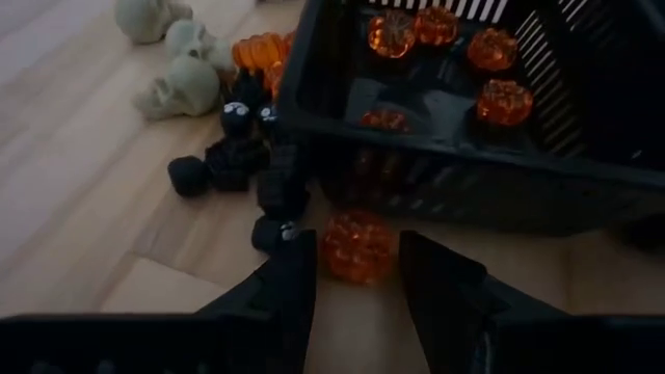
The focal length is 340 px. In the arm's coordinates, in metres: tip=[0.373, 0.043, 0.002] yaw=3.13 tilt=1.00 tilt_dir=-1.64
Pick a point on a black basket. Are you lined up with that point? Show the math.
Black basket: at (457, 177)
Spot straight below the gripper: (366, 248)
Error right in the picture ≈ 0.019 m
Error up in the picture ≈ 0.005 m
Picture right, in the arm's axes = (cos(yaw), sin(yaw)) = (cos(3.13), sin(3.13)) = (-1.000, 0.012)
Picture up, in the arm's axes = (-sin(yaw), cos(yaw)) = (-0.012, -1.000)
Move = error right · picture right + error up · picture up = 0.019 · (-1.000, 0.012) + 0.005 · (-0.012, -1.000) = (-0.019, -0.005) m
Goal = tip + move = (0.373, 0.043) + (-0.019, -0.005) = (0.354, 0.038) m
Length of the move = √((-0.019)² + (-0.005)²) = 0.01965 m
Lined up (within 0.02 m)? 0.01965 < 0.02, so yes
